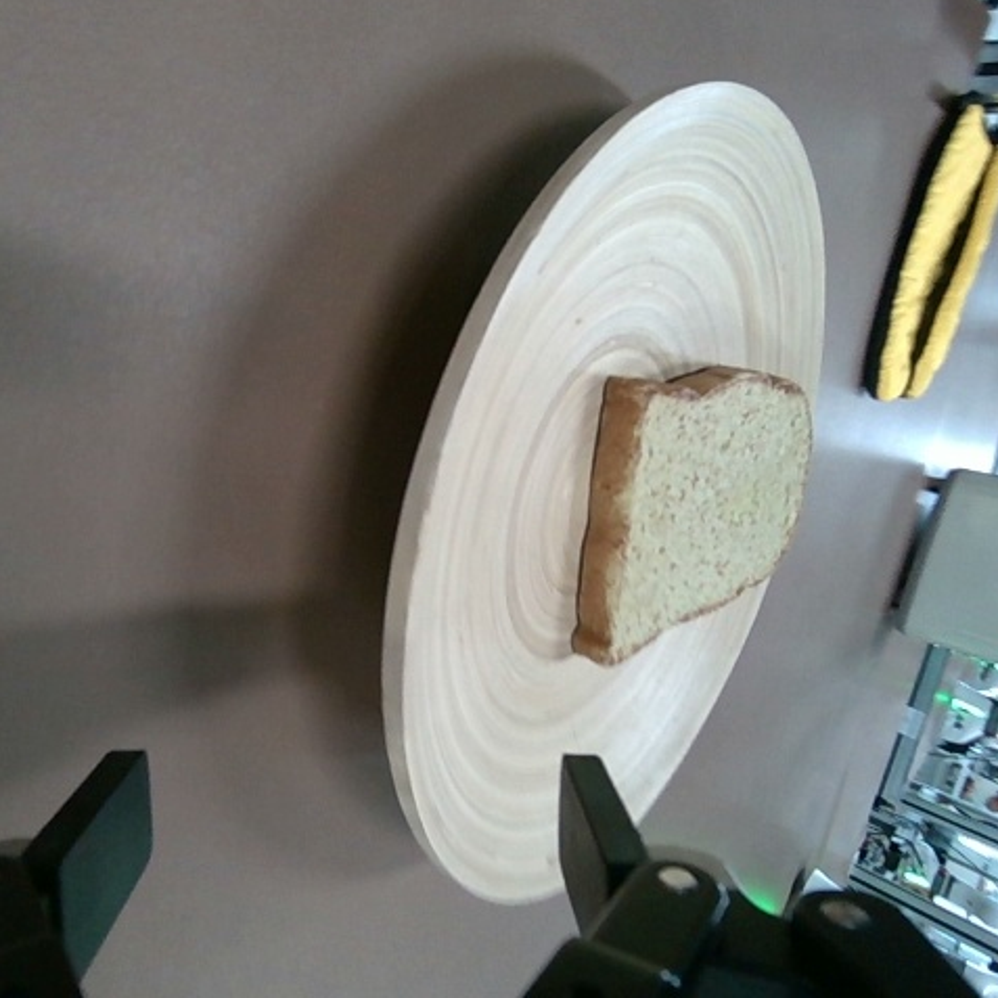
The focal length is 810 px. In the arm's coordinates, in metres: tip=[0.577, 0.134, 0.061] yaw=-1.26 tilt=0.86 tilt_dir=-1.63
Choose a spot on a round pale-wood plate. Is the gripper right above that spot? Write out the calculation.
Round pale-wood plate: at (670, 254)
Spot straight below the gripper: (167, 686)
Gap right in the image: about 0.211 m
Gap up in the image: about 0.093 m
Image right, in the arm's axes = (cos(yaw), sin(yaw)) = (cos(-1.26), sin(-1.26)) = (0.306, -0.952)
Image up, in the arm's axes = (-sin(yaw), cos(yaw)) = (0.952, 0.306)
Move = gap right * image right + gap up * image up = 0.211 * (0.306, -0.952) + 0.093 * (0.952, 0.306) = (0.153, -0.172) m
Target = tip + move = (0.577, 0.134) + (0.153, -0.172) = (0.730, -0.038) m
Length of the move = sqrt(0.153^2 + (-0.172)^2) = 0.230 m
Lined up (within 0.02 m)? 0.230 >= 0.02, so no
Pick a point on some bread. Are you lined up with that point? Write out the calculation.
Bread: at (701, 455)
Spot straight below the gripper: (167, 686)
Gap right in the image: about 0.235 m
Gap up in the image: about 0.011 m
Image right, in the arm's axes = (cos(yaw), sin(yaw)) = (cos(-1.26), sin(-1.26)) = (0.306, -0.952)
Image up, in the arm's axes = (-sin(yaw), cos(yaw)) = (0.952, 0.306)
Move = gap right * image right + gap up * image up = 0.235 * (0.306, -0.952) + 0.011 * (0.952, 0.306) = (0.082, -0.220) m
Target = tip + move = (0.577, 0.134) + (0.082, -0.220) = (0.659, -0.086) m
Length of the move = sqrt(0.082^2 + (-0.220)^2) = 0.235 m
Lined up (within 0.02 m)? 0.235 >= 0.02, so no
